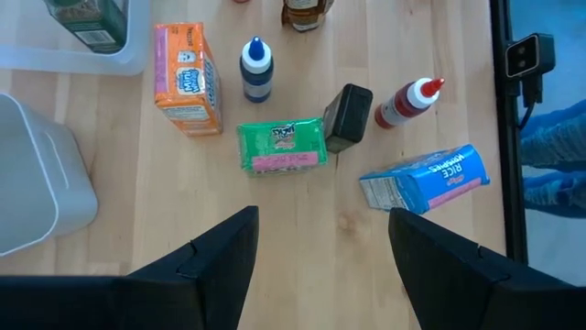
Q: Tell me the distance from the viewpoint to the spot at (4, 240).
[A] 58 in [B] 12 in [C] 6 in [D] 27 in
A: B
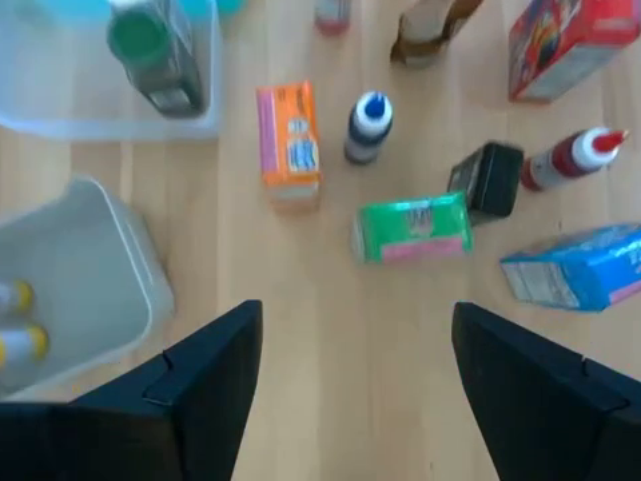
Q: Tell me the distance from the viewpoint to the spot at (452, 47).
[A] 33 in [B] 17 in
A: B
